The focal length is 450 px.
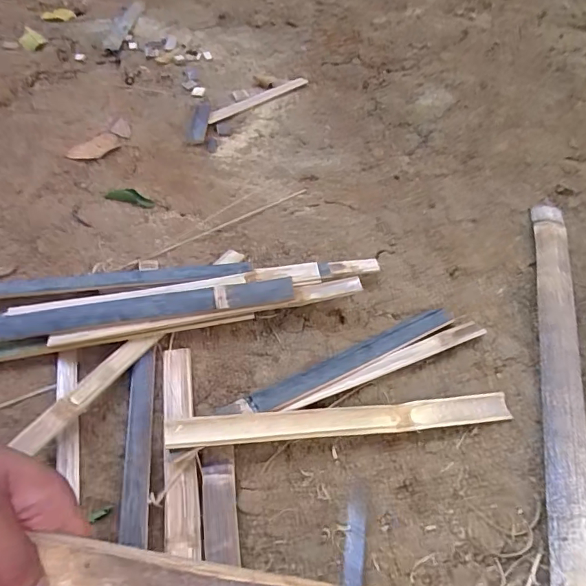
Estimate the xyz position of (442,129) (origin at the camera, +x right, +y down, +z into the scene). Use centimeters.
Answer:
(30.2, -33.3, 90.1)

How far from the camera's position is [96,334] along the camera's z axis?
584mm

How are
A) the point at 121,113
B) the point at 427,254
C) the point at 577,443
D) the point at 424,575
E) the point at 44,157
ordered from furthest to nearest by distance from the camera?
the point at 121,113
the point at 44,157
the point at 427,254
the point at 577,443
the point at 424,575

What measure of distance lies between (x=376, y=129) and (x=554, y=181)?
13.78 inches

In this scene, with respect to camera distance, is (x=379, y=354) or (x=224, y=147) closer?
(x=379, y=354)

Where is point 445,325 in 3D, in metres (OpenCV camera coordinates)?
(0.209, 0.043, 0.624)

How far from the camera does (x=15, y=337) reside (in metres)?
0.586

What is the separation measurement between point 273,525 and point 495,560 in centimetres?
22.6

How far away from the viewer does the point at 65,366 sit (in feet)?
1.944

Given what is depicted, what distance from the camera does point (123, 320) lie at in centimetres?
59.1

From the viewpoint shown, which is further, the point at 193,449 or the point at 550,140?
the point at 550,140

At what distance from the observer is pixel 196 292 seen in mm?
598

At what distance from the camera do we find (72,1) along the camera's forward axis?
4.965ft

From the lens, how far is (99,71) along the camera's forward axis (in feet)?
3.578

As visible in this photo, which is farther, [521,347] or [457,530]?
[521,347]

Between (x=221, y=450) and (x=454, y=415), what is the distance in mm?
273

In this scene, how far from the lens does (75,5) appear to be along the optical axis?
4.803ft

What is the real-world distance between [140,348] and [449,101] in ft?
2.637

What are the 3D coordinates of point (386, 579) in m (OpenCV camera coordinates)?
(0.092, 0.281, 0.459)

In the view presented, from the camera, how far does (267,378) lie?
0.587 m

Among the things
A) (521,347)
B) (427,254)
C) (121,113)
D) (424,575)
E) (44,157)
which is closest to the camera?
(424,575)

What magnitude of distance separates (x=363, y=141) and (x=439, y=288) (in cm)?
37.7

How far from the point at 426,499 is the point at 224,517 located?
0.217 meters
